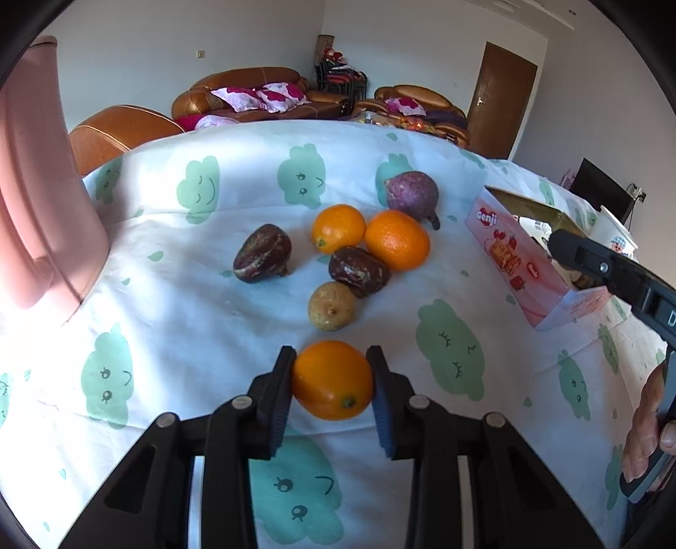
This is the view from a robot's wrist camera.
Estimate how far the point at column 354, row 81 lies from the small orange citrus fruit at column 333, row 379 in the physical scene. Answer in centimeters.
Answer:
418.2
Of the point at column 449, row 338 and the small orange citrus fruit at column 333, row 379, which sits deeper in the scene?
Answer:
point at column 449, row 338
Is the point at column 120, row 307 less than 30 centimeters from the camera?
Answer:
yes
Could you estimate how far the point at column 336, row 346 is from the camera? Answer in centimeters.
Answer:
10.4
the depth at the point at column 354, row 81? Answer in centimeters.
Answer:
288.4
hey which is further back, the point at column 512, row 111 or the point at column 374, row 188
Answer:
point at column 512, row 111
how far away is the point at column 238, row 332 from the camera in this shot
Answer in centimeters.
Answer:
13.5
